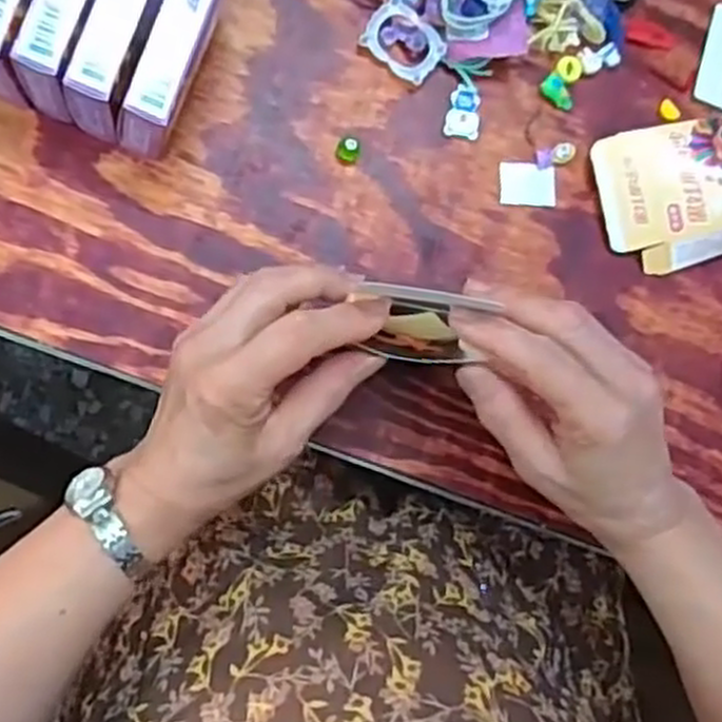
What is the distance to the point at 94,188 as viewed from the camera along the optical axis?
44.8 centimetres

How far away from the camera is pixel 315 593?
1.359 ft

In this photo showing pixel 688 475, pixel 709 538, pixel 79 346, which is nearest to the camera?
pixel 709 538

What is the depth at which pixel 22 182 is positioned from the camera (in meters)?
0.443

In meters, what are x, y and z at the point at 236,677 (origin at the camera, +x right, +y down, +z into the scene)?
(-0.054, 0.138, 0.364)

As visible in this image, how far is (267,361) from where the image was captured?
1.125ft

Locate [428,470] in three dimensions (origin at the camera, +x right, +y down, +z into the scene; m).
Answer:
(0.037, 0.060, 0.457)

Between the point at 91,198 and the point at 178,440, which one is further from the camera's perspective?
the point at 91,198

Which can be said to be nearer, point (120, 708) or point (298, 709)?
point (298, 709)

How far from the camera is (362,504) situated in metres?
0.497

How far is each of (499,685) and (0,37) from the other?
1.198ft

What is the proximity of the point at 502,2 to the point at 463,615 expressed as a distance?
32.6cm

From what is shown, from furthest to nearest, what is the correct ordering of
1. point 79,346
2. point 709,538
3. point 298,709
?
point 79,346, point 709,538, point 298,709

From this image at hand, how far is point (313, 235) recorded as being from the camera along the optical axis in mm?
464

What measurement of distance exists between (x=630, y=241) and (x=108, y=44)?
0.296 meters

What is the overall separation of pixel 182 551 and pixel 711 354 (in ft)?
1.067

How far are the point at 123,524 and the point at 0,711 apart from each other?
3.32 inches

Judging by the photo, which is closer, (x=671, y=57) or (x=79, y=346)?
(x=79, y=346)

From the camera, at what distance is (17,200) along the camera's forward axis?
0.441 meters

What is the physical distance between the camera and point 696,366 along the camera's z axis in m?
0.493

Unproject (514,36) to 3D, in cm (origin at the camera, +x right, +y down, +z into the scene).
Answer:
(8.5, -17.8, 46.8)

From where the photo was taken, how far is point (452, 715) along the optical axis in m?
0.351

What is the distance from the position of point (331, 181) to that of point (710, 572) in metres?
0.277
